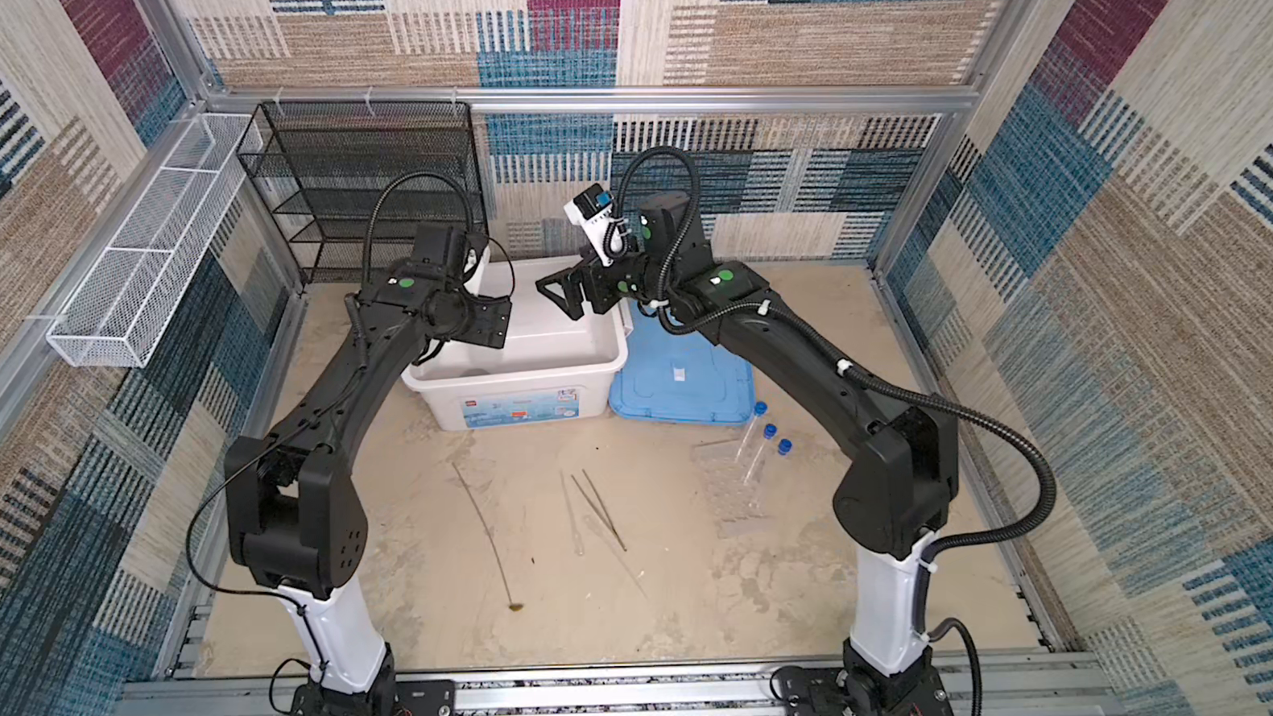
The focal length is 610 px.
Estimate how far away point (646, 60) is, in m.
0.953
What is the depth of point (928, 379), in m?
1.126
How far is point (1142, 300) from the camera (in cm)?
70.8
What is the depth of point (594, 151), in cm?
108.4
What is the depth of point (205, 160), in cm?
92.0
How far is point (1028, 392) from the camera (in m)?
0.890
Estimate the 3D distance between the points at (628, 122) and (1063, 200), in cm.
62.8
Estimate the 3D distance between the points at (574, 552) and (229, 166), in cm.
73.1
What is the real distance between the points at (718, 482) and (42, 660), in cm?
84.3
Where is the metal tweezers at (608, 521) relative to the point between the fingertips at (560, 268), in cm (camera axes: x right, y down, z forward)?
7.0, 36.6, 6.8
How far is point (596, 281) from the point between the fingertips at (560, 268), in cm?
10.9
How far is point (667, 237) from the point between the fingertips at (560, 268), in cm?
20.7
